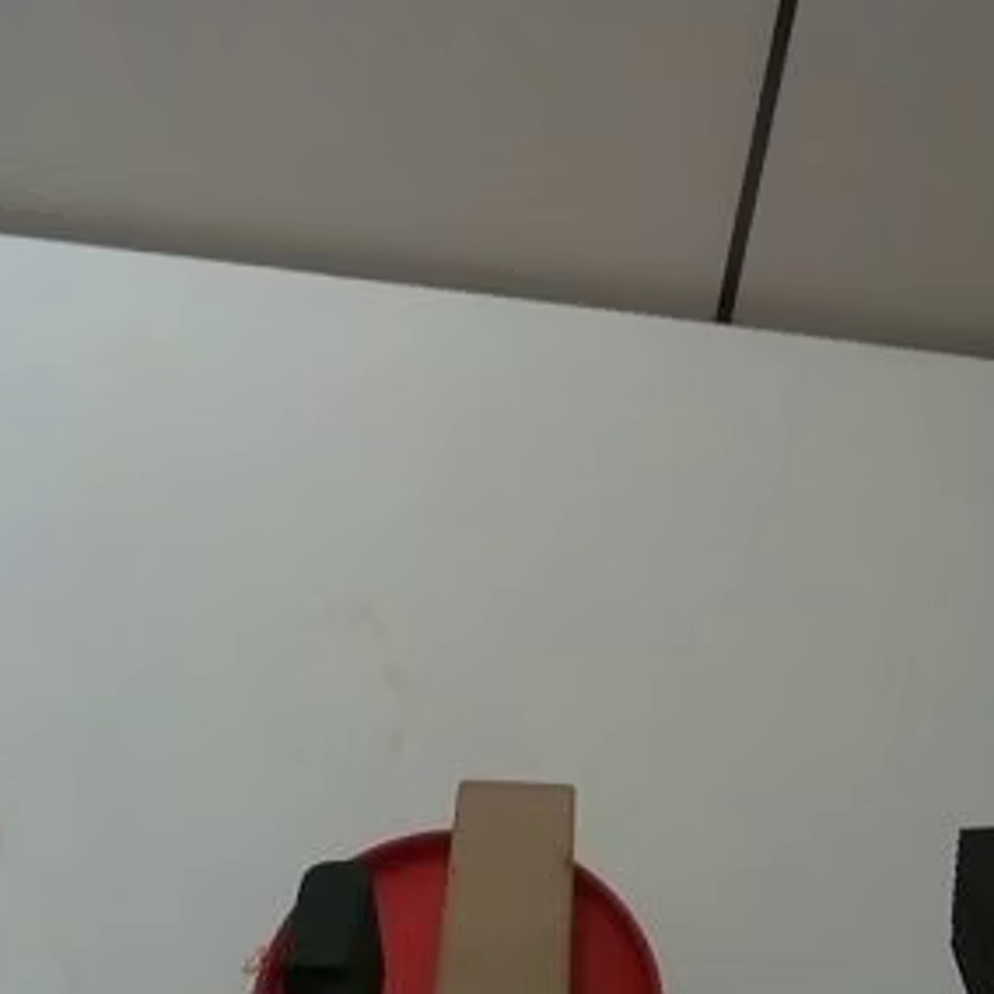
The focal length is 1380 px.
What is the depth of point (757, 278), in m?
0.364
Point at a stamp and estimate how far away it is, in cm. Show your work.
Location: (505, 964)
Opposite edges: (437, 966), (573, 974)
Size in the image = sqrt((573 - 437)**2 + (974 - 966)**2) = 136 px
Actual size ~ 1.9 cm
Distance from the camera = focal length * actual size / size in the image = 1380 * 1.9 / 136 = 19.3 cm
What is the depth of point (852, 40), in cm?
31.8
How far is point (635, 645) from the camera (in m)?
0.290
